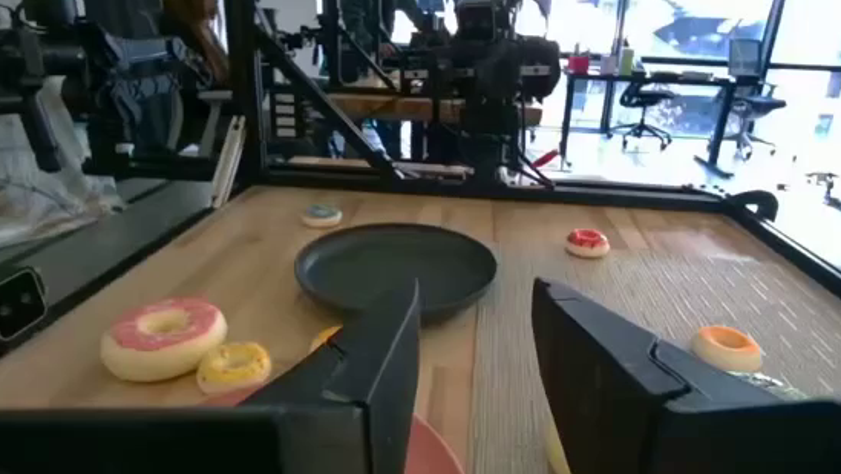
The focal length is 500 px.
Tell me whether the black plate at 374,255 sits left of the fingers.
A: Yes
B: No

A

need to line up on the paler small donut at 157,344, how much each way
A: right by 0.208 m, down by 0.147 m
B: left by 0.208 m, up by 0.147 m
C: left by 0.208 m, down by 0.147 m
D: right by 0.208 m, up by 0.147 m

C

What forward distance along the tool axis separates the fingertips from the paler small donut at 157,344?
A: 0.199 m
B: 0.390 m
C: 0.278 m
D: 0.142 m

A

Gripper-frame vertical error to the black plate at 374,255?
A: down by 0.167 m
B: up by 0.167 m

A

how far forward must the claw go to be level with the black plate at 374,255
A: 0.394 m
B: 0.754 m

A

